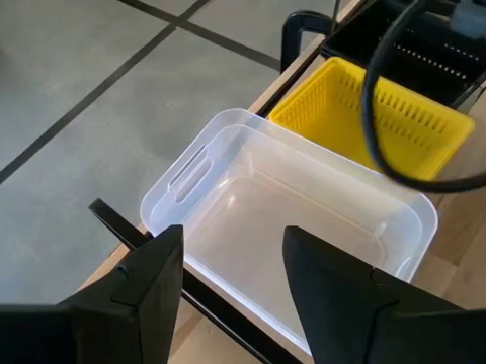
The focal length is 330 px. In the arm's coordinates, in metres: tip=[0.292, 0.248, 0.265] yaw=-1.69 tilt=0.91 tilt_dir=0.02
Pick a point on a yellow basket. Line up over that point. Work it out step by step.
Yellow basket: at (424, 129)
Going straight down, the gripper lands at: (267, 335)
Offset right in the image: about 0.188 m
Offset up in the image: about 0.191 m
Image right, in the arm's axes = (cos(yaw), sin(yaw)) = (cos(-1.69), sin(-1.69)) = (-0.119, -0.993)
Image up, in the arm's axes = (-sin(yaw), cos(yaw)) = (0.993, -0.119)
Move = offset right * image right + offset up * image up = 0.188 * (-0.119, -0.993) + 0.191 * (0.993, -0.119) = (0.167, -0.209) m
Goal = tip + move = (0.292, 0.248) + (0.167, -0.209) = (0.459, 0.039) m
Distance to move = sqrt(0.167^2 + (-0.209)^2) = 0.268 m
Already lined up (within 0.02 m)? 0.268 >= 0.02, so no
